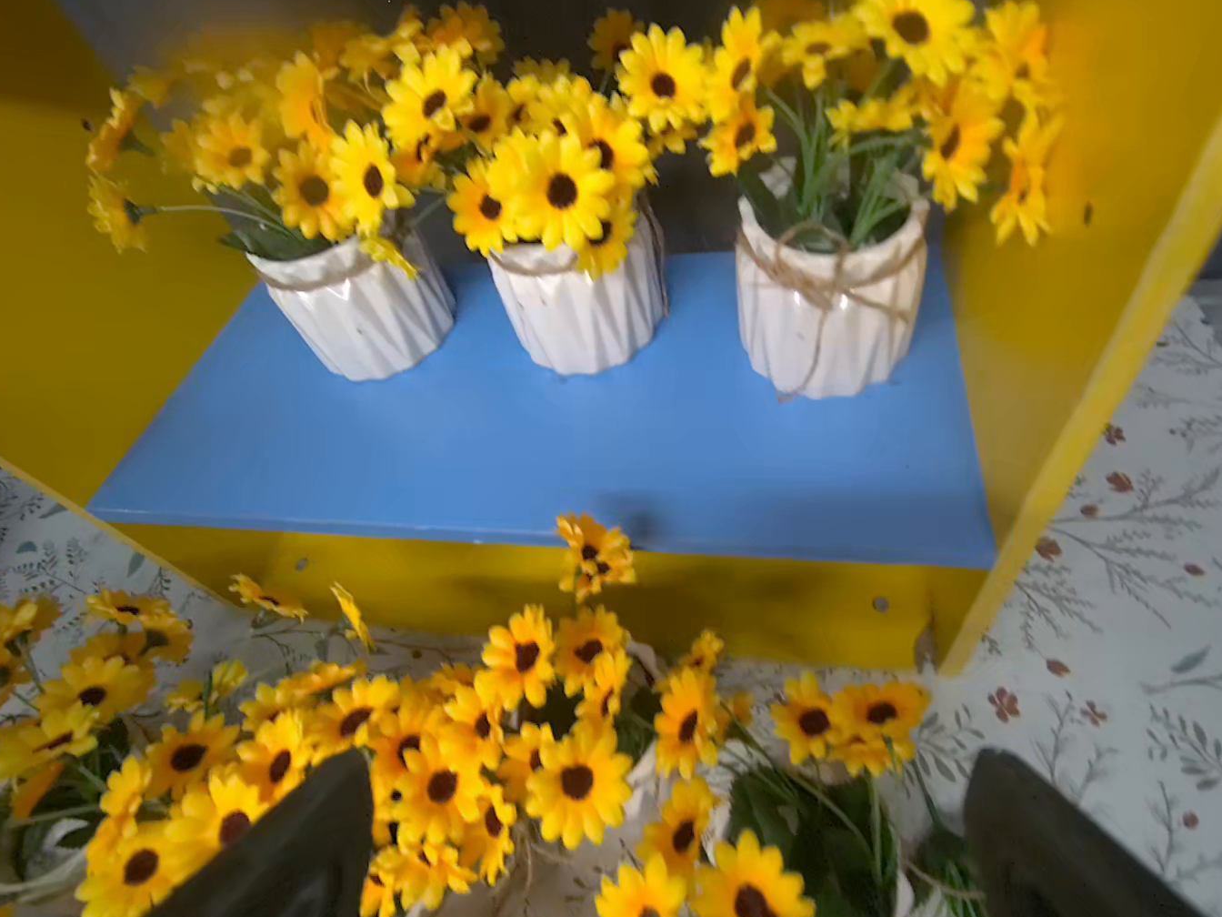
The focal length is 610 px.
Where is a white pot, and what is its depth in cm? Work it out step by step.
Pixel: (581, 323)
Opposite edges: (510, 320), (662, 281)
Apparent span = √((662 − 510)² + (320 − 281)²) = 157 px
Real span ≈ 8.7 cm
Depth = focal length × real span ÷ apparent span = 610 × 8.7 ÷ 157 = 33.8 cm
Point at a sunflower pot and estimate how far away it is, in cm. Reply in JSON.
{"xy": [375, 319], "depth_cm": 35.9}
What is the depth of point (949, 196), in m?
0.211
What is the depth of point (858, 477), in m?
0.295
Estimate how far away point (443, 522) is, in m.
0.315
